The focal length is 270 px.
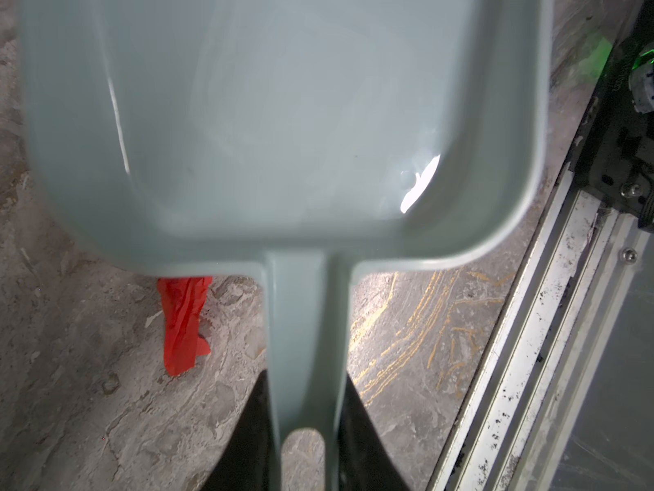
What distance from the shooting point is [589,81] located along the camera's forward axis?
0.239 meters

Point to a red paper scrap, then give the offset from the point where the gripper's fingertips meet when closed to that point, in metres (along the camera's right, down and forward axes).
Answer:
(183,323), offset (-0.090, 0.003, 0.085)

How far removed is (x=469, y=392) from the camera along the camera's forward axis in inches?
9.32

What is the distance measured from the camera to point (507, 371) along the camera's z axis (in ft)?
0.783

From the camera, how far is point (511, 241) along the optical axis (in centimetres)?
23.5

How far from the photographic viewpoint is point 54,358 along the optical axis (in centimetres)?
18.3

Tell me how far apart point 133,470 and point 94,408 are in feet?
0.164

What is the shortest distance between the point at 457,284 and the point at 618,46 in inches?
9.11

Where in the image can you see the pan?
(283, 127)

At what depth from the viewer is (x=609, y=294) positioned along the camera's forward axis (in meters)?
0.247

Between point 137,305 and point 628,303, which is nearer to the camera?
point 137,305

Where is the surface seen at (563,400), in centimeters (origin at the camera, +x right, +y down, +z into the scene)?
(18.8, 11.6, 24.3)

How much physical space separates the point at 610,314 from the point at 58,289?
16.76 inches

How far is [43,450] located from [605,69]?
51.2 cm

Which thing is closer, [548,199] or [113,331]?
[113,331]

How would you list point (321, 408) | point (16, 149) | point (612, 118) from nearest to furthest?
point (321, 408) → point (16, 149) → point (612, 118)

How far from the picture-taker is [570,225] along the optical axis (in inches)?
9.54

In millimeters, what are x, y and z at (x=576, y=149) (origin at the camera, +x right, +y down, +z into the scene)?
(206, -75, 241)

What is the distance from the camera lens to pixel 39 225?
17.6 cm
